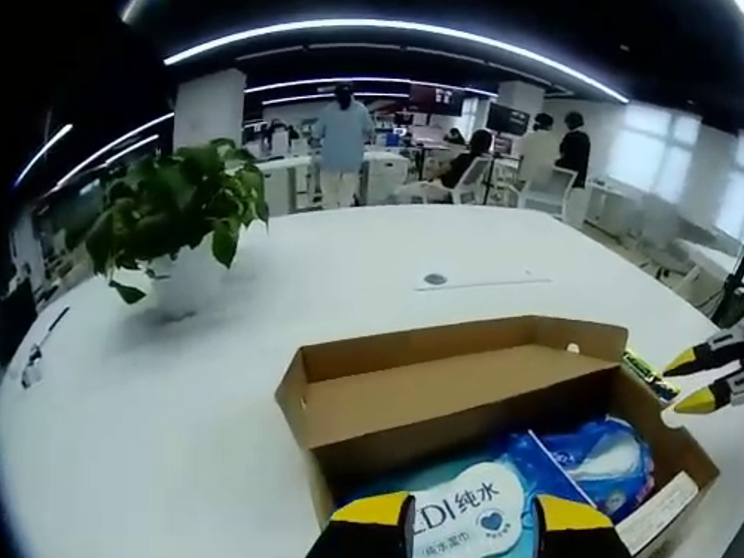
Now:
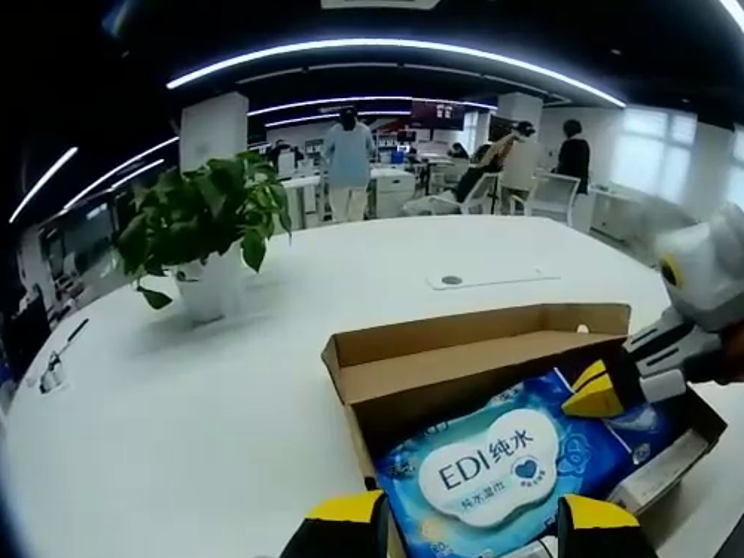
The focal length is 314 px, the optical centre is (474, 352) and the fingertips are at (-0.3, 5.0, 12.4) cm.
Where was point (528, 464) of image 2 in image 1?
[493, 516]
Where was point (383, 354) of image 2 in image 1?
[354, 369]
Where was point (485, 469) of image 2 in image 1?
[451, 518]
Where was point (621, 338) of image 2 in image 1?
[614, 367]
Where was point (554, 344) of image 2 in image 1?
[539, 371]
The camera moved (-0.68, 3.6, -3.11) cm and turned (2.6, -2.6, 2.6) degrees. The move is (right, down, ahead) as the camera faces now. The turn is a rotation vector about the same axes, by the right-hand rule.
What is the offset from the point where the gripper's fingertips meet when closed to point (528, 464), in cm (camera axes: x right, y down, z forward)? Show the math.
Same point in image 1: (493, 516)
Lens distortion: too large to triangulate
Depth by eye ≈ 21.8 cm
Right of the camera ≈ 3.9 cm
Down from the camera ≈ 8.2 cm
From the fingertips = (right, down, depth) - fingertips = (3.9, 8.2, 21.8) - (-0.3, 5.0, 12.4) = (4.2, 3.2, 9.4) cm
Between the fingers? no
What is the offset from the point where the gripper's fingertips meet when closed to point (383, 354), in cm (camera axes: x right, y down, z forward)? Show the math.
Same point in image 1: (354, 369)
Lens distortion: small
With the camera's turn undone = (354, 369) rotated by (-2.6, 2.6, -2.6) degrees = (371, 388)
Parallax in y = 388 - 354 = 34 px
Pixels from centre = 388 - 352 = 36 px
Depth = (focal length × move down - pixels from centre × move ahead) / parallax = (314 × 3.6 - 36 × (-3.11)) / 34 = (1130.4 - (-111.96)) / 34 = 1242.36 / 34 = 36.5 cm
Right of the camera ≈ -11.0 cm
Down from the camera ≈ 0.2 cm
From the fingertips = (right, down, depth) - fingertips = (-11.0, 0.2, 36.5) - (-0.3, 5.0, 12.4) = (-10.7, -4.8, 24.1) cm
Between the fingers? no
